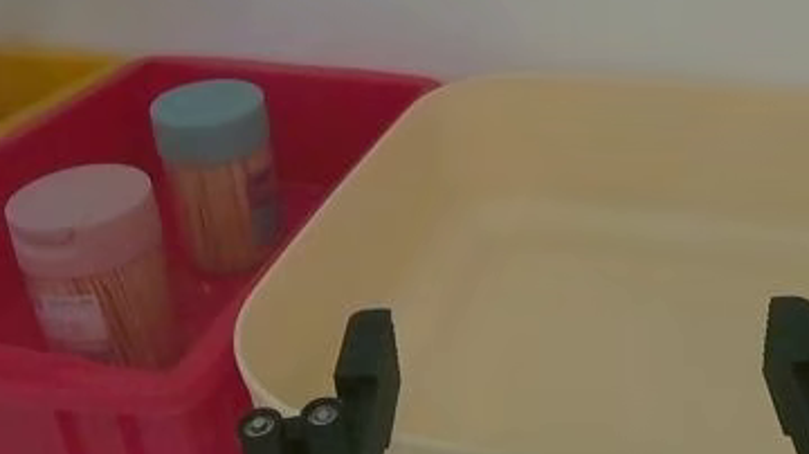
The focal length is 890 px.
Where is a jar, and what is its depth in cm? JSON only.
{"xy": [212, 124], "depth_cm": 38.2}
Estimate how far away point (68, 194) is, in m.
0.326
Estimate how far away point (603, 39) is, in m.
0.450
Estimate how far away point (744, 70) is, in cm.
44.2
